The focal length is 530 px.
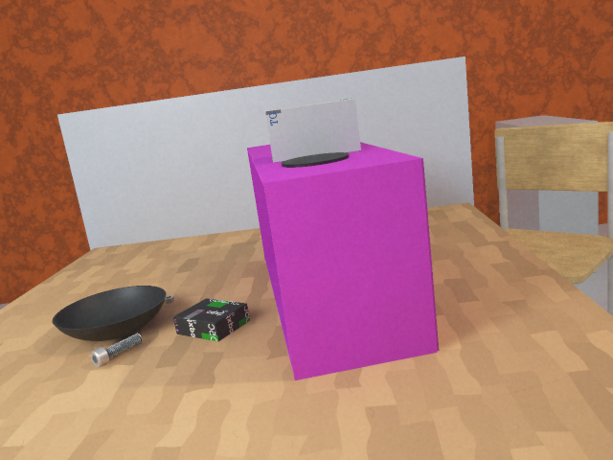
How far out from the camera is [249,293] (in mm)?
939

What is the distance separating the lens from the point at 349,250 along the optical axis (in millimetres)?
602

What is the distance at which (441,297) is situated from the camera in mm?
808

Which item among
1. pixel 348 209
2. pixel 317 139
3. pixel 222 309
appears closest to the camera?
pixel 348 209

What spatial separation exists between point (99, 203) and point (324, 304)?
1.011 meters

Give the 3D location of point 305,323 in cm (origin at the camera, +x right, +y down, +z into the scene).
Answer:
(-0.2, 10.8, 61.4)

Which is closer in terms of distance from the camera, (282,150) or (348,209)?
(348,209)

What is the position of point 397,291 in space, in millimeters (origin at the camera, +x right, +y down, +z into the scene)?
(106, 72, 622)

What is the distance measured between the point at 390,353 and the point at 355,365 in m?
0.044

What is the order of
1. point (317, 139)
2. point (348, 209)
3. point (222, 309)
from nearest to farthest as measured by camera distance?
point (348, 209) → point (317, 139) → point (222, 309)

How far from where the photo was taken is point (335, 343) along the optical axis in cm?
62.6

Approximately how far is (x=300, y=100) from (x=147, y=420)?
933mm

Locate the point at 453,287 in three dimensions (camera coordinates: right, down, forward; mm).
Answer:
(232, 92, 838)

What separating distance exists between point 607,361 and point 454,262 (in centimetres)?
39.1

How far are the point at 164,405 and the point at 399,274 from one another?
12.31 inches

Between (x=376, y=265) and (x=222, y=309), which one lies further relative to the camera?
(x=222, y=309)

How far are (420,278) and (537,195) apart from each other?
2.261 metres

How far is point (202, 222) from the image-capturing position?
142.7 cm

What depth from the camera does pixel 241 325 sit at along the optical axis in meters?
0.804

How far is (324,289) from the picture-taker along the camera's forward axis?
1.996ft

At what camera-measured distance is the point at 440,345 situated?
66.4 centimetres

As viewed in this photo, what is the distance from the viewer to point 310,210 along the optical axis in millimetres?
585

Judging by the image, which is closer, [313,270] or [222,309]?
[313,270]
